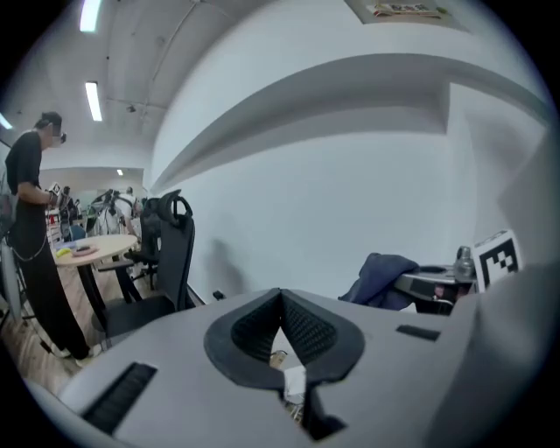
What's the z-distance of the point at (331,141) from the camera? Estimated at 0.393 meters.
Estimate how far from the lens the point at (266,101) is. 0.392 meters, roughly.
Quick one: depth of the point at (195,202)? It's roughly 1.042 meters from the lens.
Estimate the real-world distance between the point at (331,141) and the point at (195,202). It comes to 1.133 meters.
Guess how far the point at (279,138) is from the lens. Looks like 0.505 meters.
